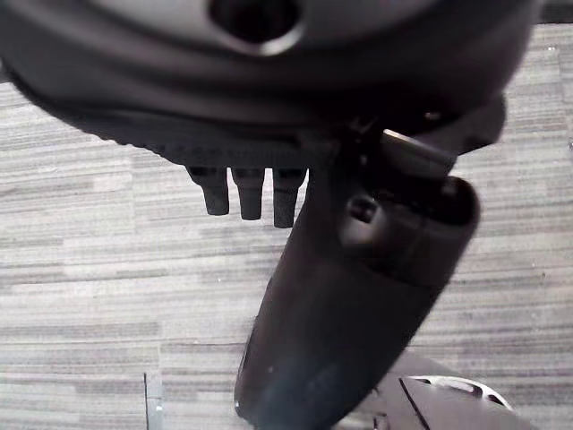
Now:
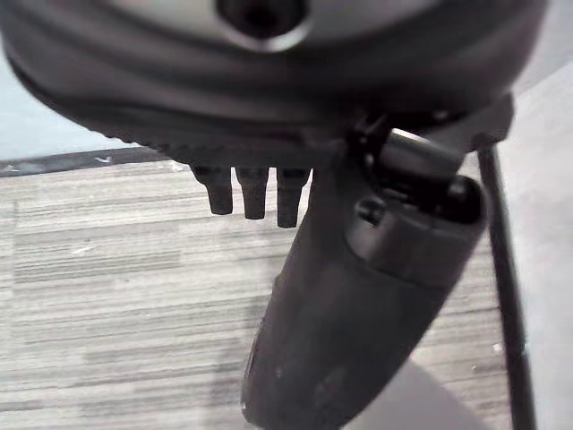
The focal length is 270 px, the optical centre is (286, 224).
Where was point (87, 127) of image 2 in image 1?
on the gripper
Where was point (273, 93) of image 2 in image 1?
on the gripper
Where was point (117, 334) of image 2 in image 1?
[15, 218]
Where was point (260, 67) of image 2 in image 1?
on the gripper
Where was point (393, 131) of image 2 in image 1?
on the gripper
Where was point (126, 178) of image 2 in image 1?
moved
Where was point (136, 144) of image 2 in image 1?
moved
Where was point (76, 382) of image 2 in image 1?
out of view
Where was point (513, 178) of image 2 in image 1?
hidden
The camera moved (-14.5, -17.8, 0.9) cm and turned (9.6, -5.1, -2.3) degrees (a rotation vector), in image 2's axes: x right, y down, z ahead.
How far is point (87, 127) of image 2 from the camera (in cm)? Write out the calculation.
Match in image 1: it moves with the camera, so can't triangulate
Estimated depth ≈ 4.9 cm
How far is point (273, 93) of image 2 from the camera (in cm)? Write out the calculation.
Match in image 1: it moves with the camera, so can't triangulate
Estimated depth ≈ 4.7 cm
